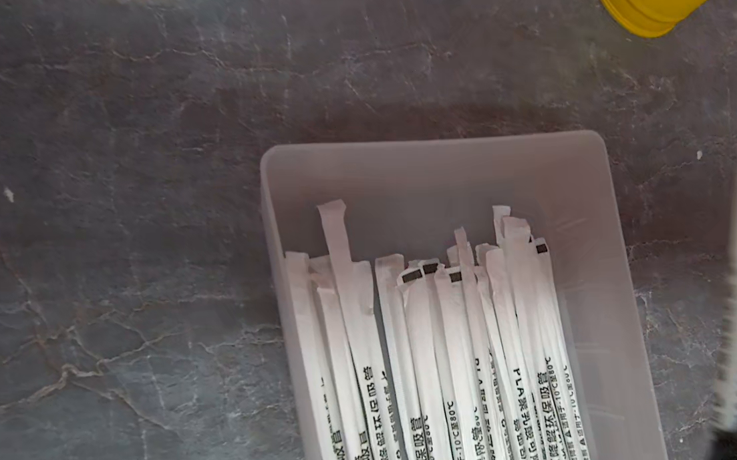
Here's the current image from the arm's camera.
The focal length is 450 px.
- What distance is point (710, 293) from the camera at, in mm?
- 297 mm
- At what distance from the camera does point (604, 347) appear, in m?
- 0.24 m
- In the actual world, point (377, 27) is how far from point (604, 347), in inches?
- 9 in
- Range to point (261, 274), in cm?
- 23 cm
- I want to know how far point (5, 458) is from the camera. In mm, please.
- 196 mm
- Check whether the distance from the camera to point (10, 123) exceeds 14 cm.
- Yes
